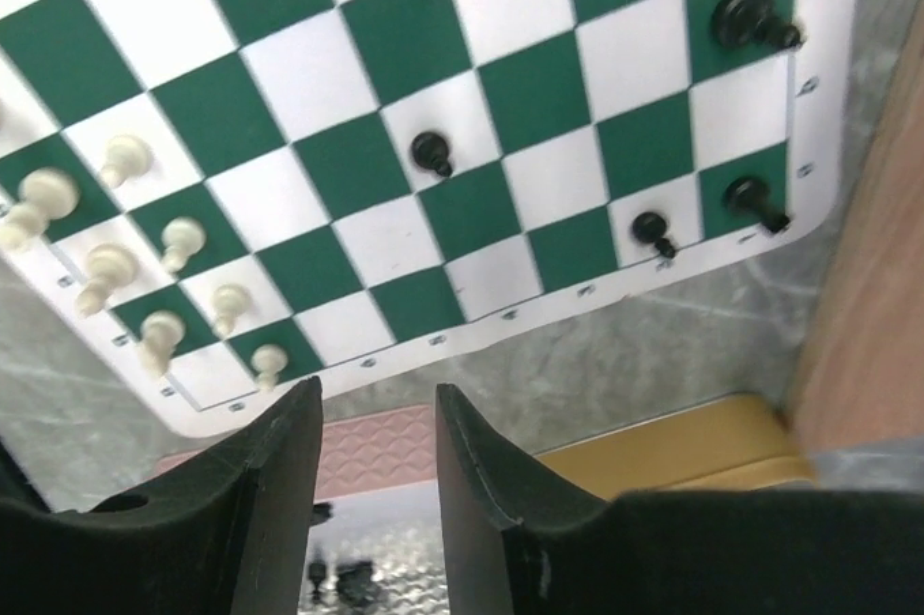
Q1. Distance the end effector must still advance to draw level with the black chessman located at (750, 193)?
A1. 11.6 centimeters

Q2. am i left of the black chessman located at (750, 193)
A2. Yes

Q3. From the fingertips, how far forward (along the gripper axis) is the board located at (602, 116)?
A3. 12.4 centimeters

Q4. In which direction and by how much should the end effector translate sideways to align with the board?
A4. 8.3 centimeters to the right

